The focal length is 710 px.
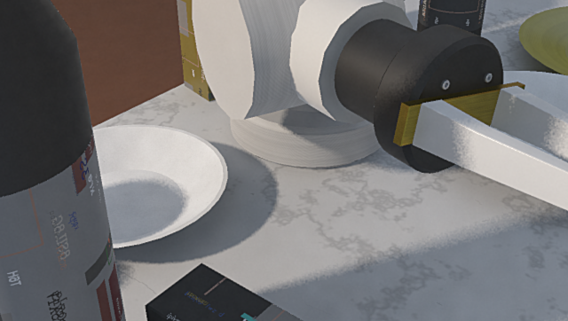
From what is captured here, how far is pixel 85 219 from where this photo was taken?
0.879ft

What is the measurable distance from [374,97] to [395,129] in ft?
0.09

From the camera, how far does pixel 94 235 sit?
0.908 feet

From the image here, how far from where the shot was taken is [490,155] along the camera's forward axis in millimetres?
310

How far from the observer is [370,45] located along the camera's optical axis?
37.6 centimetres

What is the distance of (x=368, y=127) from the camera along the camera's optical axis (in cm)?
51.2

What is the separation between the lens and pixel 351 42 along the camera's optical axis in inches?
15.15

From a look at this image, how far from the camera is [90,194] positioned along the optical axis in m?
0.27

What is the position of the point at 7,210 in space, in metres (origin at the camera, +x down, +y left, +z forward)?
(0.017, 0.093, 0.240)

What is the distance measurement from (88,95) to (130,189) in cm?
174.6

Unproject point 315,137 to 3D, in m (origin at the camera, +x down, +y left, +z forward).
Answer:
(-0.017, -0.022, 0.500)

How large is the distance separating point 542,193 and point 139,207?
0.890 ft

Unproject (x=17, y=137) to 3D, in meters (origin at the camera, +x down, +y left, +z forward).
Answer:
(-0.008, 0.086, 0.230)

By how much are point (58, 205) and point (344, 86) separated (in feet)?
0.61

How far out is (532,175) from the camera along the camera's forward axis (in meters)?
0.30

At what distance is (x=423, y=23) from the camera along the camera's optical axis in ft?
2.11

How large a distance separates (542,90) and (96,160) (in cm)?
43.6
